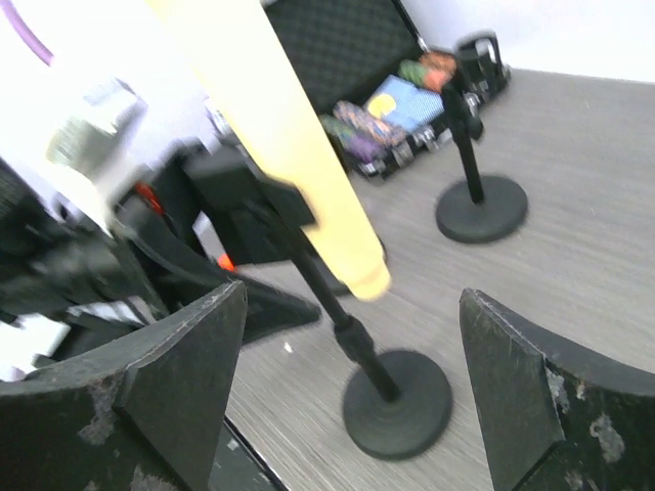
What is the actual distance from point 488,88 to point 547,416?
0.692 m

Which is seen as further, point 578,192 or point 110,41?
point 110,41

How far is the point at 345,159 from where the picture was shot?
0.708 metres

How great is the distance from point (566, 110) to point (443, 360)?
423 mm

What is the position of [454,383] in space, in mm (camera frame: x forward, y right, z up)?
(422, 124, -134)

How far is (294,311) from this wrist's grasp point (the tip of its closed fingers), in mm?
126

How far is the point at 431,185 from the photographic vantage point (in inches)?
24.44

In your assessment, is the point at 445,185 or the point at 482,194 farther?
the point at 445,185

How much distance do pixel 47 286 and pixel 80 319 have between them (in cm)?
18.6

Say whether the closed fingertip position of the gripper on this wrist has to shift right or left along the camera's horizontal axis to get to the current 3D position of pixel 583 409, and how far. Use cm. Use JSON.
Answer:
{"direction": "right", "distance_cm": 3.2}

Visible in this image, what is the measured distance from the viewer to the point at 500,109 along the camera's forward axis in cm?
67.3

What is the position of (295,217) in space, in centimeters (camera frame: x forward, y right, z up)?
(20.3, -1.4, 1.3)

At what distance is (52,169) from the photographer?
234 millimetres

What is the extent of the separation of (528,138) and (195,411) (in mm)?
621

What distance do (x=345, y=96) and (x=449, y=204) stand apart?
14.11 inches

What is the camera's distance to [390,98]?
30.02 inches

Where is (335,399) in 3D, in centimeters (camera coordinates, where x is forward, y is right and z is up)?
(46.1, 0.9, -16.0)

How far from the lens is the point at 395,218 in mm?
605

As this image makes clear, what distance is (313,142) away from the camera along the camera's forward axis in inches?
7.42

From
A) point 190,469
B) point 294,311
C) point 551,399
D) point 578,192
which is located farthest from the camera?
point 578,192

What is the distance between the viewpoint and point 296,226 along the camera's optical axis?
20.7 centimetres

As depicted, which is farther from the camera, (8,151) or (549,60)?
(549,60)

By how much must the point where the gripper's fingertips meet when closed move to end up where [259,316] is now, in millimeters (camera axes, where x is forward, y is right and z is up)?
(122, -48, -26)

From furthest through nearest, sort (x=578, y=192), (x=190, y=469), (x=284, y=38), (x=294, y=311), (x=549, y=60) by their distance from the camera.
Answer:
1. (x=284, y=38)
2. (x=549, y=60)
3. (x=578, y=192)
4. (x=294, y=311)
5. (x=190, y=469)

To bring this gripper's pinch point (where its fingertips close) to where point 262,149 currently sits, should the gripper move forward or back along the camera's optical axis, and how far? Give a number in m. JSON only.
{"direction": "forward", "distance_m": 0.034}

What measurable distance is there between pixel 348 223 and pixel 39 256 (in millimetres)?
203

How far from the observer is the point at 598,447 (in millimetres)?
61
